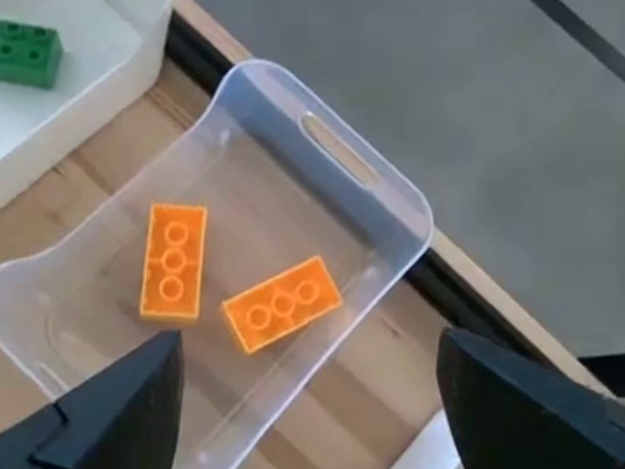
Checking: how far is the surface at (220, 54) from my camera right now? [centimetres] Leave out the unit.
37.3
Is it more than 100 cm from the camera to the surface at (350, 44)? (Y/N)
Y
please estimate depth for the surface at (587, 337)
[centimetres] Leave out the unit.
139.7
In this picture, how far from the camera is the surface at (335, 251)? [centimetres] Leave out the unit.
36.8
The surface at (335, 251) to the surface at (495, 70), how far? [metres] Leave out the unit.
1.369
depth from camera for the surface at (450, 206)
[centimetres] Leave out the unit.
141.1
